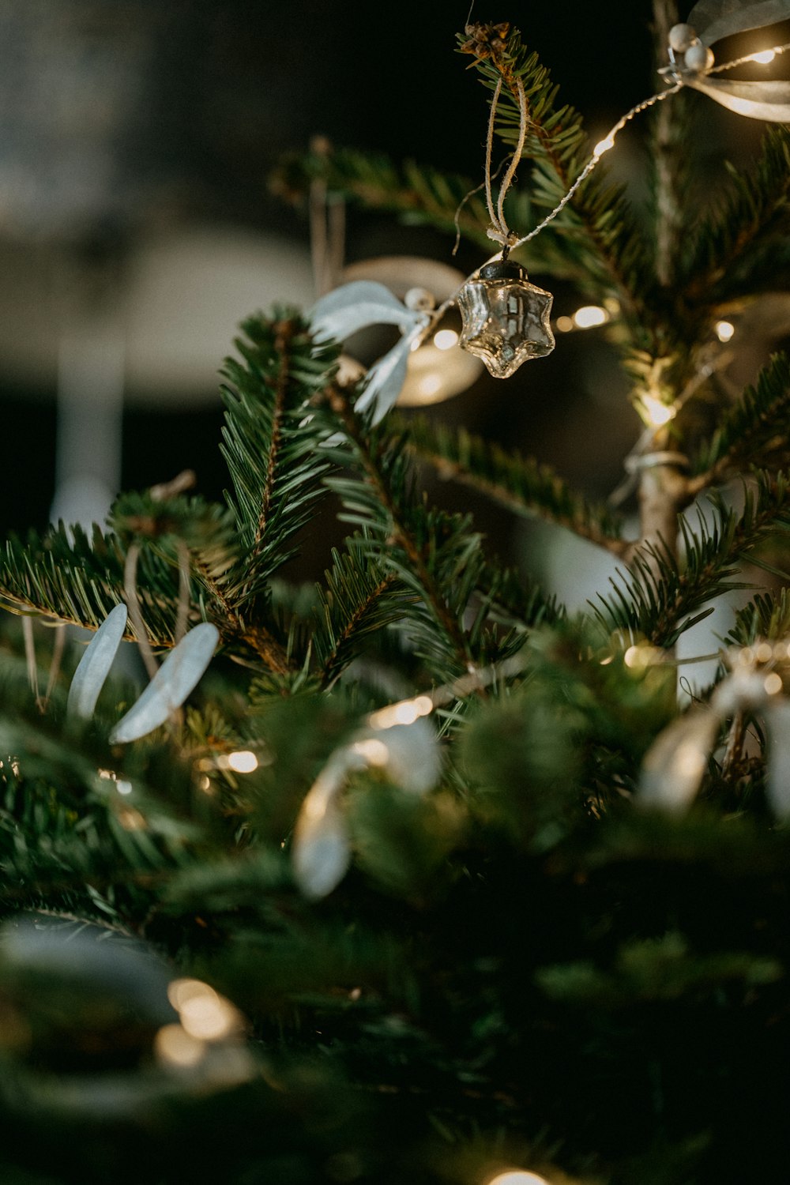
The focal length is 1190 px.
Looking at pixel 538,896 and the pine branch @ 269,454, the one further back is the pine branch @ 269,454.
Weighing pixel 473,676 against the silver leaf ornament @ 363,315 for camera distance, the nearer is pixel 473,676.
From the viewpoint of this photo, pixel 327,739 is 29.7 cm away.
The silver leaf ornament @ 363,315 and the pine branch @ 269,454 sit about 11.1 cm from each other.
